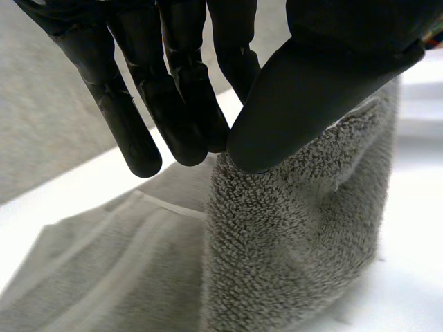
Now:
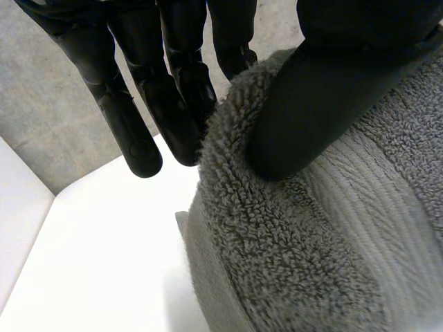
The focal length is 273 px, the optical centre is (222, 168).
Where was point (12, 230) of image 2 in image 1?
out of view
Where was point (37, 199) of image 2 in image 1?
out of view
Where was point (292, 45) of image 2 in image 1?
hidden
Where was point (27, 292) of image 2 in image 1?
out of view
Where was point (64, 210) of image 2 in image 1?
out of view
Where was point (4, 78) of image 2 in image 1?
out of view
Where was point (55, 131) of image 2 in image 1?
out of view
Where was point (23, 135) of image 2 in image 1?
out of view
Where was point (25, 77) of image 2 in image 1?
out of view
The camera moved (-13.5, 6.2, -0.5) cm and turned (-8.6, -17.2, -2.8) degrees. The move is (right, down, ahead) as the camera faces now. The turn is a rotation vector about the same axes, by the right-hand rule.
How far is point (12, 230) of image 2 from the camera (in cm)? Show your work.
Match in image 1: out of view, so can't triangulate
Estimated depth ≈ 46.5 cm
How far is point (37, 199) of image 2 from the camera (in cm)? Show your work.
Match in image 1: out of view, so can't triangulate
Estimated depth ≈ 58.5 cm
